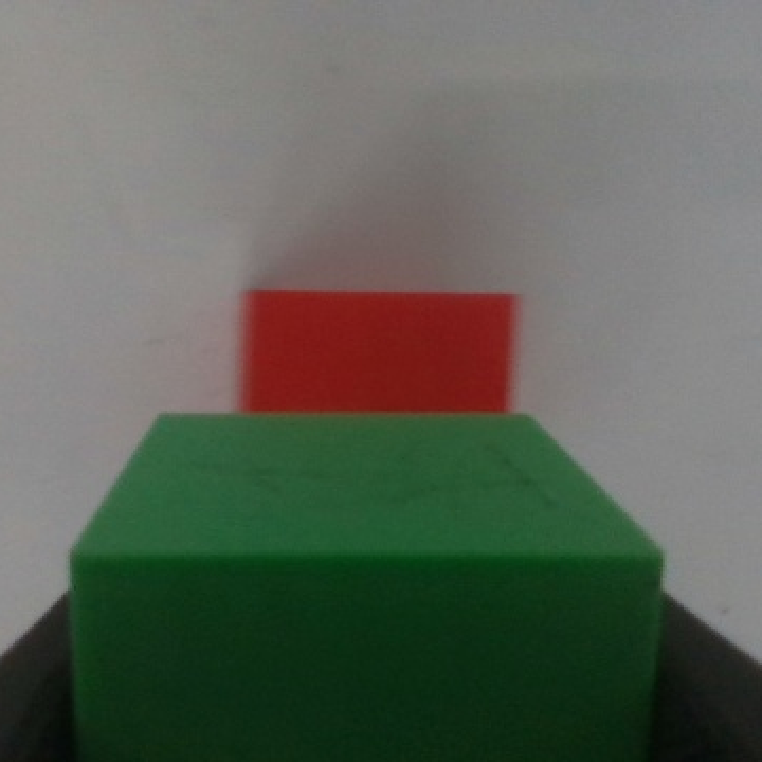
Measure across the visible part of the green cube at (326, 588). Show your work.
True size ≈ 5.6 cm
Edges: (73, 588), (659, 588)
Apparent size = 659 - 73 = 586 px
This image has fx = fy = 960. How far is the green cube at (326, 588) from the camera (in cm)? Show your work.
Distance from the camera = focal length * true size / apparent size = 960 * 5.6 / 586 = 9.2 cm
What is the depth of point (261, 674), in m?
0.091
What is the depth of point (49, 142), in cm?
20.8
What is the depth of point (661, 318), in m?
0.222
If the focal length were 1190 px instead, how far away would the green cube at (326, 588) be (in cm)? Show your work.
Distance from the camera = focal length * true size / apparent size = 1190 * 5.6 / 586 = 11.4 cm
